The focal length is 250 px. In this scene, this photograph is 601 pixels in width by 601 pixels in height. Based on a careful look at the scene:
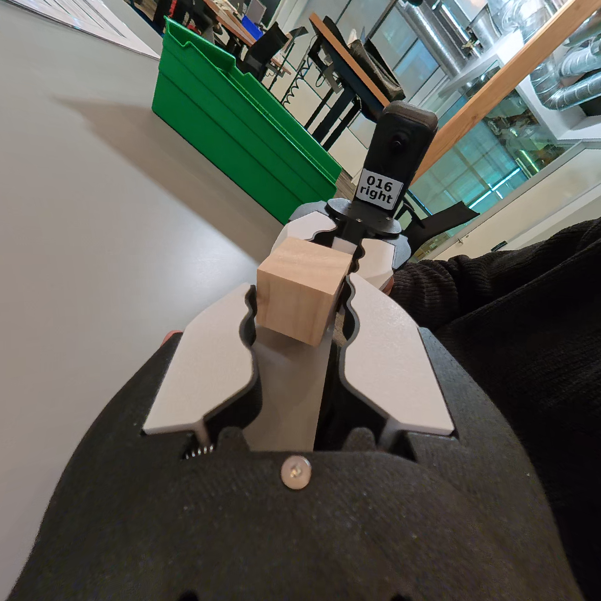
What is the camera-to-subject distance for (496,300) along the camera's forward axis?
0.315m

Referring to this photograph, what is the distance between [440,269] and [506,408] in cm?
21.2

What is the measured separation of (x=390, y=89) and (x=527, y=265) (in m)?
1.580

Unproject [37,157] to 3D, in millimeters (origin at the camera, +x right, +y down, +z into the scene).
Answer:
(-202, -110, 194)

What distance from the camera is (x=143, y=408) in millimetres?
66

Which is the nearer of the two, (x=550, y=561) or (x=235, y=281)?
(x=550, y=561)

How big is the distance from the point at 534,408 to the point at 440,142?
295.9 cm

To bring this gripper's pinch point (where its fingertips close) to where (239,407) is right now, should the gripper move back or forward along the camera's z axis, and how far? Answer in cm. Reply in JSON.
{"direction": "back", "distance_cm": 7.4}

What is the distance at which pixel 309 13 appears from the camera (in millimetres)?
4964

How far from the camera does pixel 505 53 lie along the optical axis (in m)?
2.973

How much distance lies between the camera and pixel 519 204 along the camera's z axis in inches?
118.16

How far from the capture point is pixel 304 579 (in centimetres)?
3.8

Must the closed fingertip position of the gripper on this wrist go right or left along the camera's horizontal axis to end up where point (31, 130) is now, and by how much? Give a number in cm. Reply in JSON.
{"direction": "left", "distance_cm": 21.8}

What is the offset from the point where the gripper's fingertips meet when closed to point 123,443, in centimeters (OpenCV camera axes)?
(-4.0, 4.3, -8.5)

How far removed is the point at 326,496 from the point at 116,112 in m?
0.423

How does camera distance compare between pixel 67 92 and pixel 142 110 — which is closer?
pixel 67 92

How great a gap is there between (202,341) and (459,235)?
4181 mm

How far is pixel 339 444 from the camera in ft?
0.742

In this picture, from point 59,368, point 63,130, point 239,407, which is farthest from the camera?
point 63,130

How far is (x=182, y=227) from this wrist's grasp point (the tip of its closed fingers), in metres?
0.173

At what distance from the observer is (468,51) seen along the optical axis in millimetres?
4031

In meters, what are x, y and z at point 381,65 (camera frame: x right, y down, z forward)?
(0.450, -1.306, 1.402)

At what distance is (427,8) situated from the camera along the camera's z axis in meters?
4.047

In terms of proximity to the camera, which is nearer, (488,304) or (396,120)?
(396,120)

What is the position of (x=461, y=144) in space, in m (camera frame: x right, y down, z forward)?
(3.036, -2.947, 4.753)

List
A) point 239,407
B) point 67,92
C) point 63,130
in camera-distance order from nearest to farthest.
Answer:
point 239,407 < point 63,130 < point 67,92

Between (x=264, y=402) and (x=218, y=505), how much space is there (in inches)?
6.22
